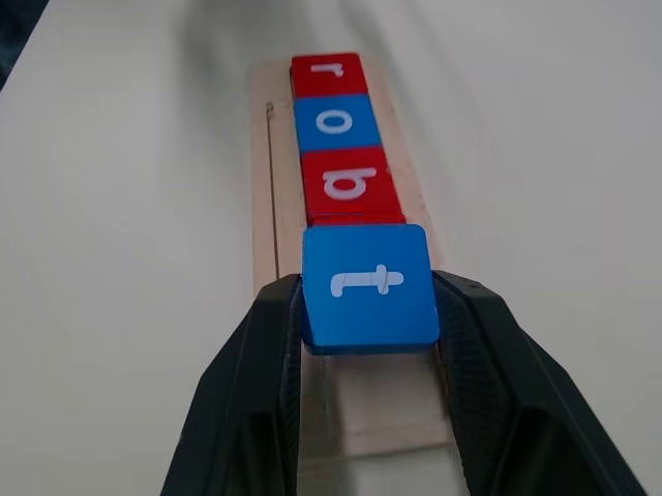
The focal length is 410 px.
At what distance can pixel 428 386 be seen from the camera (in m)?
0.113

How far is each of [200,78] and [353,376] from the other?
15.8cm

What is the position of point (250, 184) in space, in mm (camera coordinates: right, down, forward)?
(-30, -24, 160)

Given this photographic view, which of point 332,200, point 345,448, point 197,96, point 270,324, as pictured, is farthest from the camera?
point 197,96

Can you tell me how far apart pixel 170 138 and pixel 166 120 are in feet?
0.041

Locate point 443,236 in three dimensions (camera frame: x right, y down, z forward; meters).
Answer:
(0.042, -0.004, 0.149)

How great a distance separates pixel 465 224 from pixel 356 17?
0.473 feet

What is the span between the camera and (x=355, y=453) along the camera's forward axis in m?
0.106

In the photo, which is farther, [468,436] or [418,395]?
[418,395]

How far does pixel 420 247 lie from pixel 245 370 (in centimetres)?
5.5

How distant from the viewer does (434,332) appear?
91 millimetres

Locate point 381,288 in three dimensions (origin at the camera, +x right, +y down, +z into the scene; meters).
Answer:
(0.013, 0.010, 0.096)

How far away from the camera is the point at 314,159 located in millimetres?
154

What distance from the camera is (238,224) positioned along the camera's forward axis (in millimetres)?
151

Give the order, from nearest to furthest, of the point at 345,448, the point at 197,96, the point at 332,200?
the point at 345,448, the point at 332,200, the point at 197,96

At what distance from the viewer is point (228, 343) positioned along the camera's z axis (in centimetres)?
7.2

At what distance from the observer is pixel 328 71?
0.183 metres

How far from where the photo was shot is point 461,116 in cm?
18.5

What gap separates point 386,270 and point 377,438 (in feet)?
0.150

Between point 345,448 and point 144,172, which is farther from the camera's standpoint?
point 144,172

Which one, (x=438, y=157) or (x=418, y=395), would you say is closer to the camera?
(x=418, y=395)

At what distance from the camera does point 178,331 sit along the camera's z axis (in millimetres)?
130

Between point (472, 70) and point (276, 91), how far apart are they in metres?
0.098
